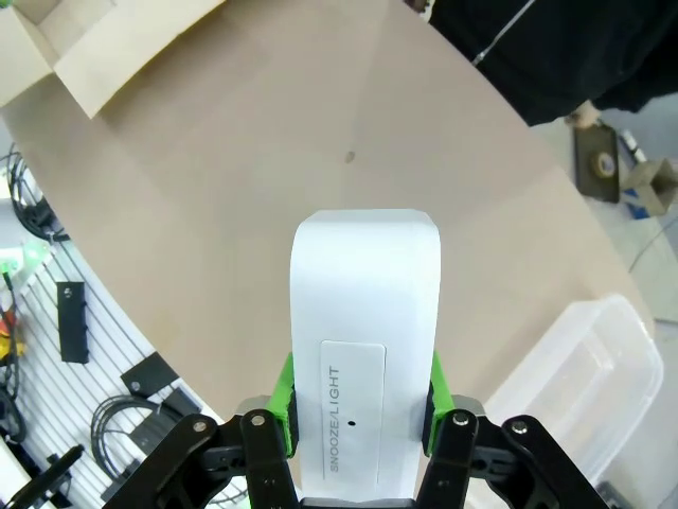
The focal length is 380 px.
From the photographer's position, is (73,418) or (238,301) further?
(73,418)

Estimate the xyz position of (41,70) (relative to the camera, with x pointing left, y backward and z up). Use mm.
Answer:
(389, -348, 251)

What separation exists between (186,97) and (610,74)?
60.5 cm

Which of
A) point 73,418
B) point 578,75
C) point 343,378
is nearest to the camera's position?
point 343,378

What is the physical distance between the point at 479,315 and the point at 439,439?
0.434 meters

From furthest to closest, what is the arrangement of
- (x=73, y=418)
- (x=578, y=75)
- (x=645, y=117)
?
(x=645, y=117) > (x=73, y=418) > (x=578, y=75)

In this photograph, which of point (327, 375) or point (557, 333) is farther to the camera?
point (557, 333)

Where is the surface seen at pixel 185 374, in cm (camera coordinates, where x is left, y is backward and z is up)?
(20.2, -46.5, -14.7)

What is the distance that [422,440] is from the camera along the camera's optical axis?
121 mm

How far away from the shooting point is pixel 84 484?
581 millimetres

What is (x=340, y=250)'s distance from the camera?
109 millimetres

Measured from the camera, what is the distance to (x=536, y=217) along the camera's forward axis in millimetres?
502

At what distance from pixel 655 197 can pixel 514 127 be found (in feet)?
4.672

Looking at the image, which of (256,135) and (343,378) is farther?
(256,135)

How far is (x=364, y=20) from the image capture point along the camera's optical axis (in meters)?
0.484

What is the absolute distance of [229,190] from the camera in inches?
18.53

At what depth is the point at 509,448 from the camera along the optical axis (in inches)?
3.52

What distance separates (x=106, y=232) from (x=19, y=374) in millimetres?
458

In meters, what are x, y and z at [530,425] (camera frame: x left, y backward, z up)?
(-0.054, -0.093, -0.046)

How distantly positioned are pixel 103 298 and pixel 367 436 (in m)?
0.641

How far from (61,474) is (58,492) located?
280 mm

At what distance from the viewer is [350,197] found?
482 millimetres

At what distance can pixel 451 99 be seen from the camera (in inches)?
19.41
